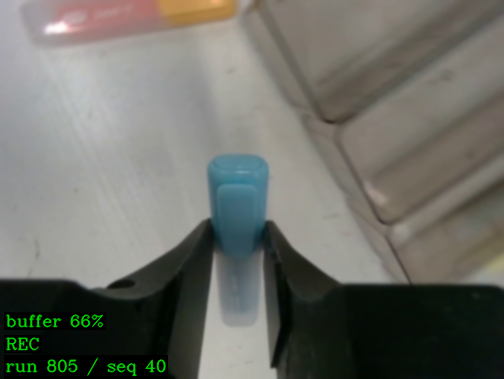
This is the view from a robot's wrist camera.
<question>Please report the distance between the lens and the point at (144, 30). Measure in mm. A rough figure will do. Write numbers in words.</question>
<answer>One hundred ninety-four millimetres.</answer>
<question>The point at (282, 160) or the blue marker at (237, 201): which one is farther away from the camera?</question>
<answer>The point at (282, 160).</answer>
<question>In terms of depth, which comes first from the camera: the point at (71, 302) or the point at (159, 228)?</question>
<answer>The point at (71, 302).</answer>
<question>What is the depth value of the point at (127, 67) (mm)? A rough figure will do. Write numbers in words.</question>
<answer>Two hundred millimetres.</answer>
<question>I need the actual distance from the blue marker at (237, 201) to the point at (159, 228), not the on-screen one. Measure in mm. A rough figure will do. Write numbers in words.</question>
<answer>One hundred thirty-two millimetres.</answer>
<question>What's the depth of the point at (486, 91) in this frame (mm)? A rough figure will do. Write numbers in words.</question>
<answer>Two hundred fifty-one millimetres.</answer>
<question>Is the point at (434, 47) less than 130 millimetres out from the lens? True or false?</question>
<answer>False.</answer>
